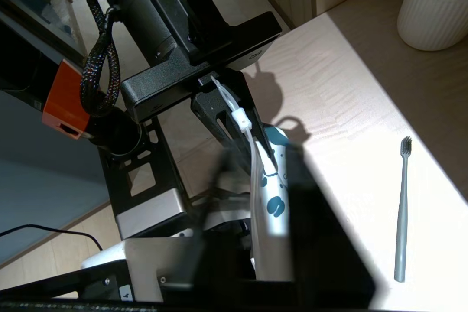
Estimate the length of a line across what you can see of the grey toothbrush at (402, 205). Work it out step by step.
Actual size ≈ 17.9 cm
Endpoints: (399, 282), (406, 136)
Apparent size = √((406 - 399)² + (282 - 136)²) = 146 px
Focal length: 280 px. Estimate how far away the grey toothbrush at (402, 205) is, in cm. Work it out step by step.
Distance from the camera = focal length × actual size / apparent size = 280 × 17.9 / 146 = 34.3 cm
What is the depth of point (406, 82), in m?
0.390
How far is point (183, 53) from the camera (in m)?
0.161
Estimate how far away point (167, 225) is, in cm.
53.6
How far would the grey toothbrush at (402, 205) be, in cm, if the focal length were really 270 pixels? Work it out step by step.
Distance from the camera = focal length × actual size / apparent size = 270 × 17.9 / 146 = 33.1 cm
